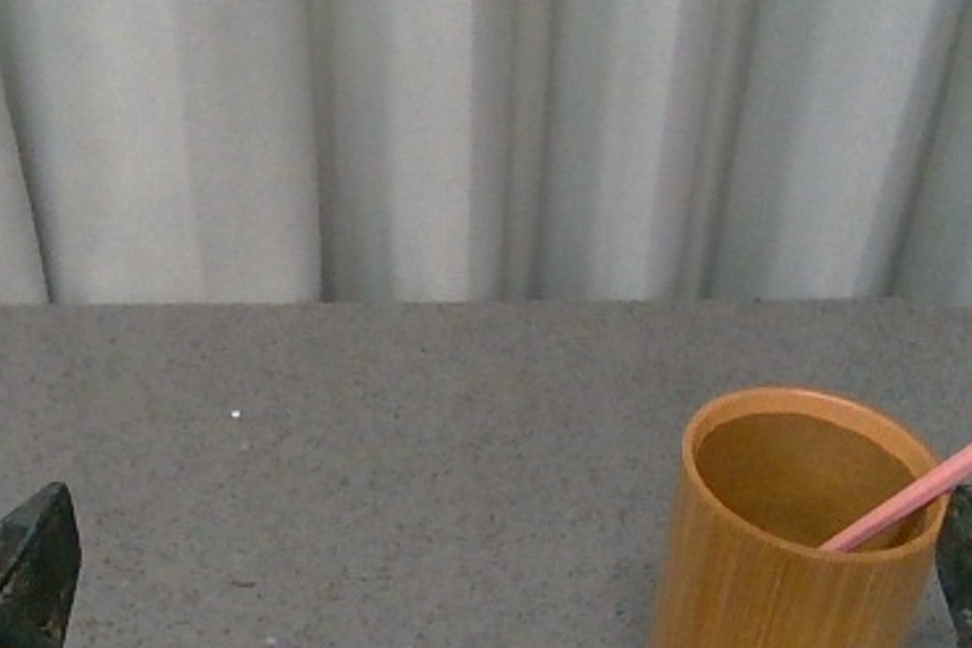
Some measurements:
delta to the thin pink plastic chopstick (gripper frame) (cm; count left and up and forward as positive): [-14.1, -15.7, +16.8]
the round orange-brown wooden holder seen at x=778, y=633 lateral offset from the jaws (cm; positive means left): -10.8
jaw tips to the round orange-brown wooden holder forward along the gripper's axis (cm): 14.9
